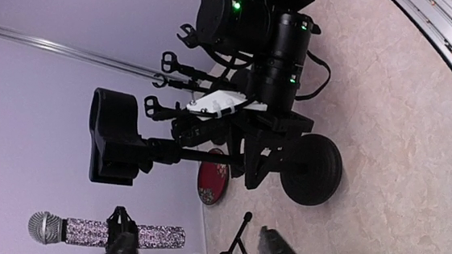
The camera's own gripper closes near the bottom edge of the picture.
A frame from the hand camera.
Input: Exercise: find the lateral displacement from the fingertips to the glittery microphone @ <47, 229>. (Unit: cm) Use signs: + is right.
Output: -20.6
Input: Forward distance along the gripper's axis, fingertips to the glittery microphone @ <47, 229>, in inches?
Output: 6.4
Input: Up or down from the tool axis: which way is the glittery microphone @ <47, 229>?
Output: down
